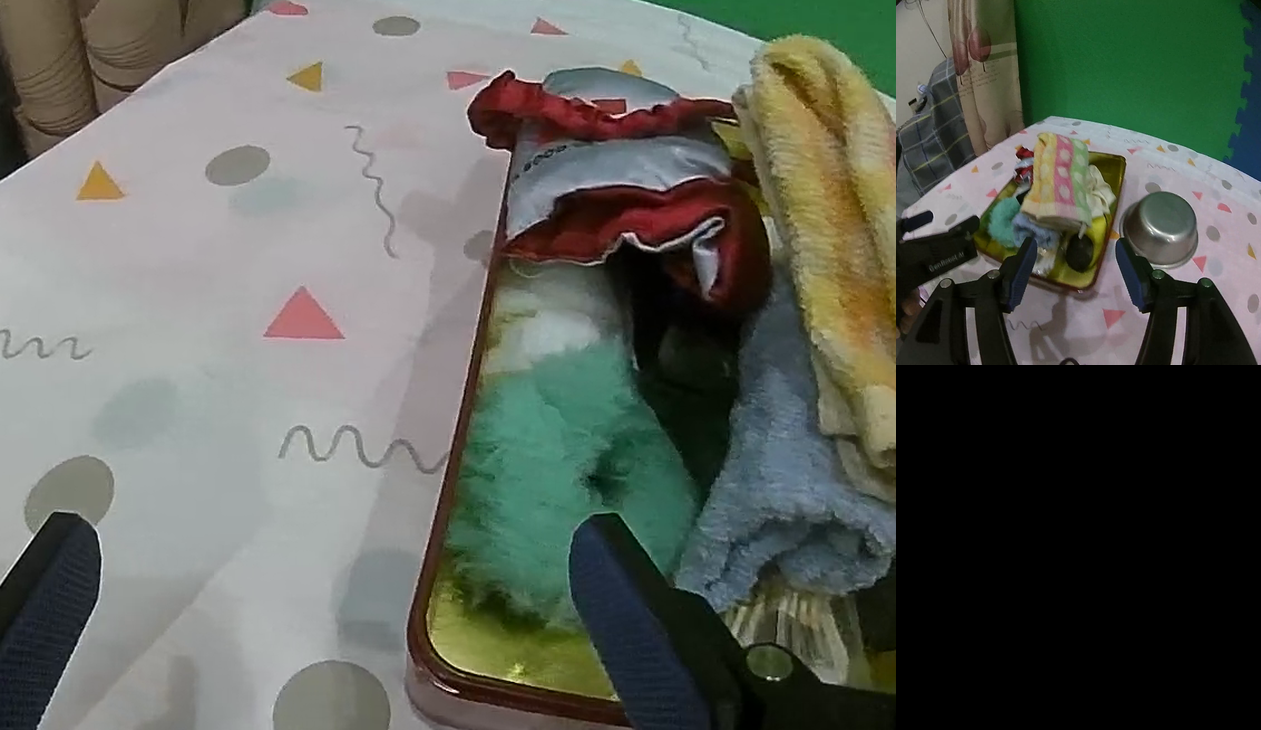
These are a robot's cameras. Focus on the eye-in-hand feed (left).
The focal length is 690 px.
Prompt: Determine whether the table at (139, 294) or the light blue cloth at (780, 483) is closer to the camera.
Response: the light blue cloth

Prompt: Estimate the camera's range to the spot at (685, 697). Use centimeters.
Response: 7.7 cm

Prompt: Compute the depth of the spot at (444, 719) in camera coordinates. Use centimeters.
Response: 16.6 cm

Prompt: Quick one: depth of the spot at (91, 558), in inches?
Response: 4.0 in

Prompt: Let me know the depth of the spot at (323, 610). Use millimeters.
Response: 183 mm

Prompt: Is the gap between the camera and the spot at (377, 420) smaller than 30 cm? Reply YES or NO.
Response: YES

